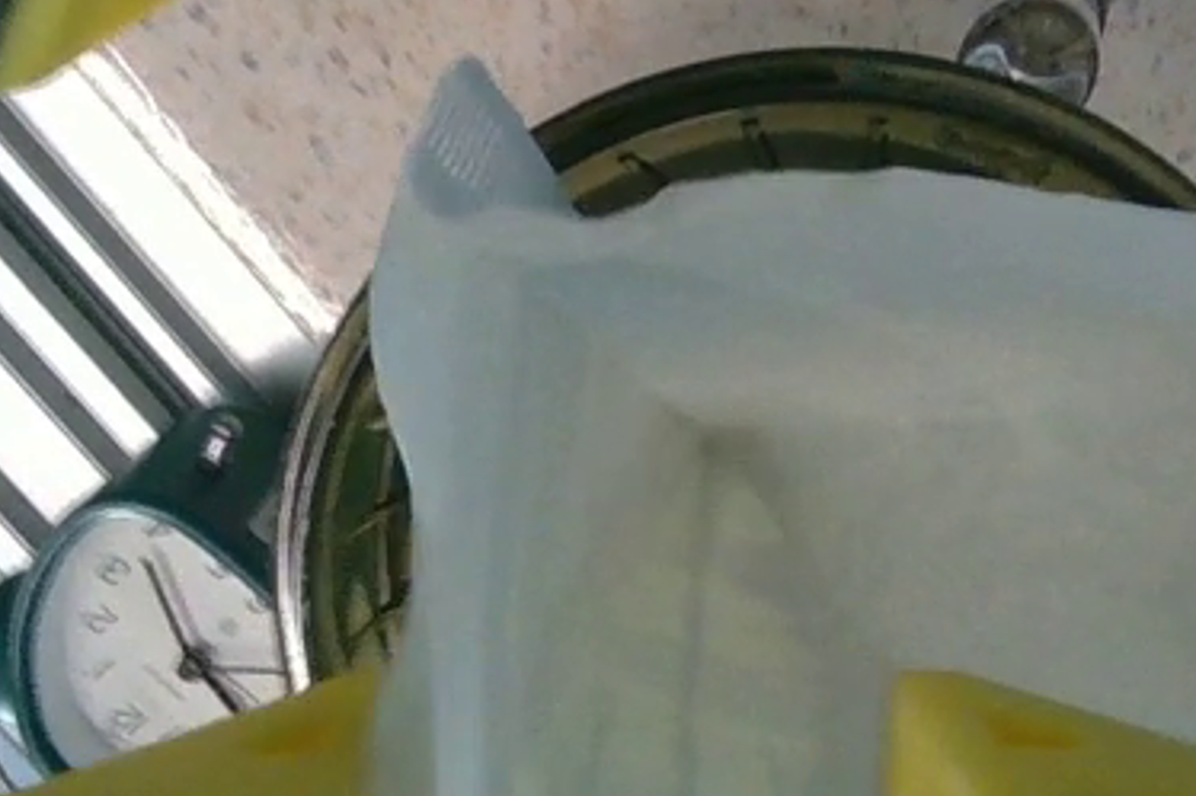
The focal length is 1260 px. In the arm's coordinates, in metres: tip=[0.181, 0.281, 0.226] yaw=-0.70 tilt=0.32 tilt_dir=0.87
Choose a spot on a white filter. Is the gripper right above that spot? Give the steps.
White filter: at (762, 445)
Spot straight below the gripper: (652, 667)
Gap right in the image ≈ 0.010 m
Gap up in the image ≈ 0.015 m
Image right, in the arm's axes = (cos(yaw), sin(yaw)) = (cos(-0.70), sin(-0.70)) = (0.765, -0.644)
Image up, in the arm's axes = (-sin(yaw), cos(yaw)) = (0.644, 0.765)
Move = gap right · image right + gap up · image up = 0.010 · (0.765, -0.644) + 0.015 · (0.644, 0.765) = (0.017, 0.005) m
New position = tip + move = (0.181, 0.281) + (0.017, 0.005) = (0.198, 0.286) m
Distance to move = √(0.017² + 0.005²) = 0.018 m
Lined up (within 0.02 m)? 0.018 < 0.02, so yes
